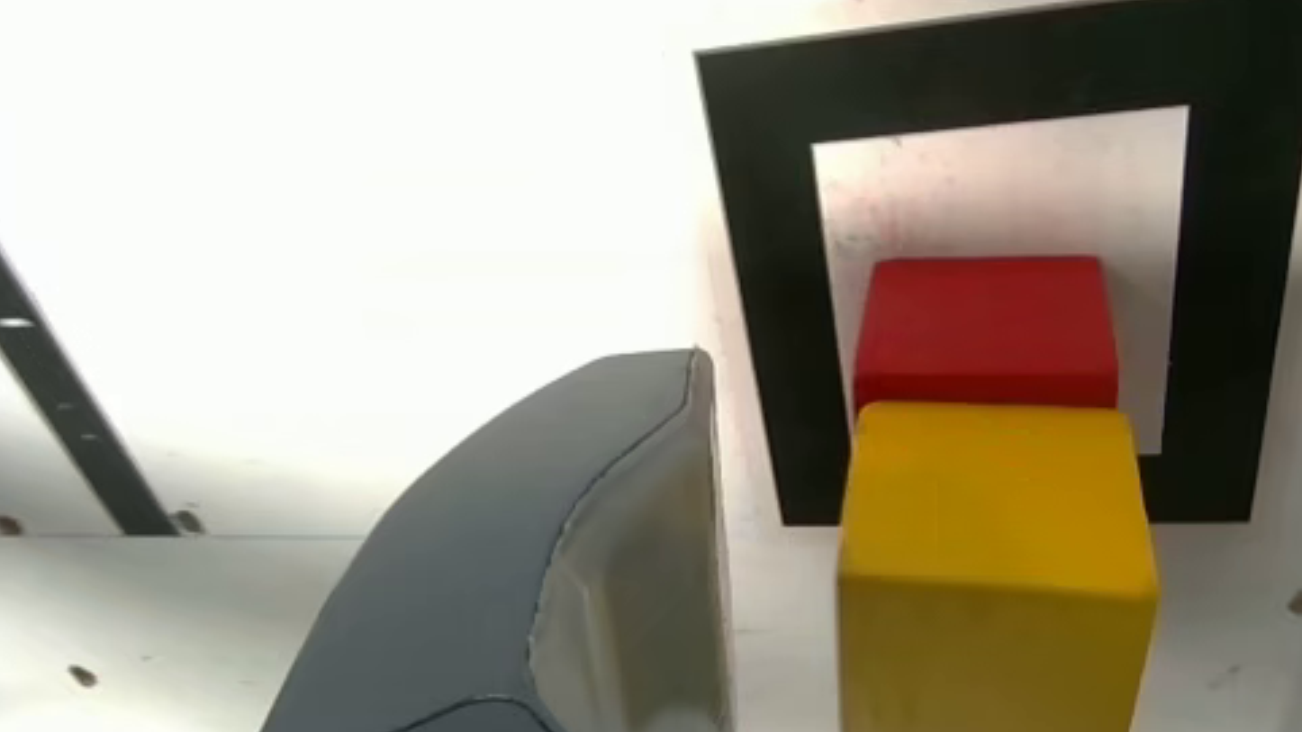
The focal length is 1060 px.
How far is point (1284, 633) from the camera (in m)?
0.23
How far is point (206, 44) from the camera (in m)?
0.20
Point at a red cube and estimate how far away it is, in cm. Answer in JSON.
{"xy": [992, 333], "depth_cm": 17.1}
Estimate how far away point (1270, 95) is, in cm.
16.5
